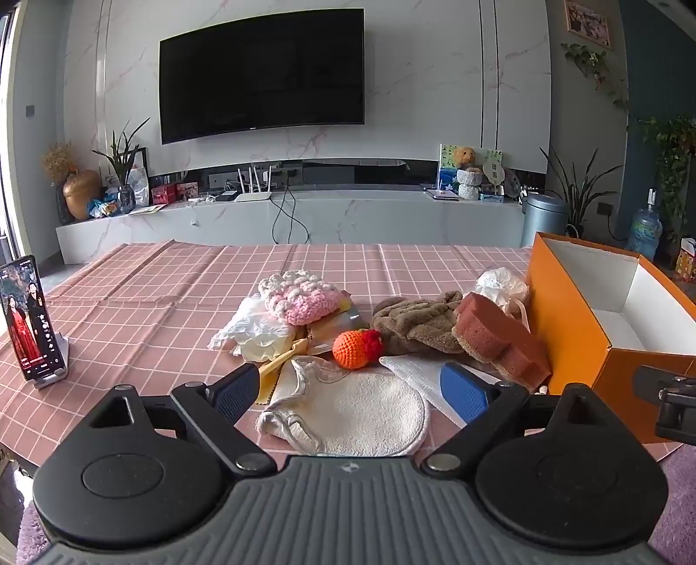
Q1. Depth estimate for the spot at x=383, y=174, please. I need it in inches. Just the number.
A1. 70.2

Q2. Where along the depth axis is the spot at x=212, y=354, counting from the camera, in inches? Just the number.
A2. 14.5

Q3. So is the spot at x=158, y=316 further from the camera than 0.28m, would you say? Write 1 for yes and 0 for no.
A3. 1

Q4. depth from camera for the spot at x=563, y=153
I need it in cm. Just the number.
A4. 164.2

